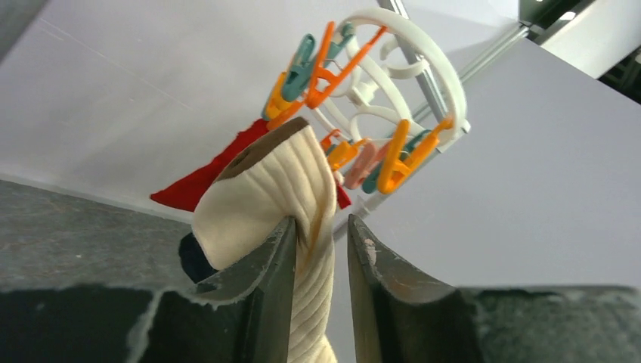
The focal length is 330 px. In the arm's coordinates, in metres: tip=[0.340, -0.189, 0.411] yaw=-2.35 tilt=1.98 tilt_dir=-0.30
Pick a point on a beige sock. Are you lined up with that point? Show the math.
Beige sock: at (264, 197)
Where the gripper would land, going straight down: (321, 223)
Gap right in the image ~ -0.025 m
Gap up in the image ~ 0.004 m
Image right, in the arm's axes = (cos(yaw), sin(yaw)) = (cos(-2.35), sin(-2.35)) = (-0.703, -0.711)
Image up, in the arm's axes = (-sin(yaw), cos(yaw)) = (0.711, -0.703)
Move = gap right * image right + gap up * image up = -0.025 * (-0.703, -0.711) + 0.004 * (0.711, -0.703) = (0.020, 0.015) m
Goal = tip + move = (0.340, -0.189) + (0.020, 0.015) = (0.360, -0.174) m
Length of the move = sqrt(0.020**2 + 0.015**2) = 0.025 m
Lined up (within 0.02 m)? 0.025 >= 0.02, so no
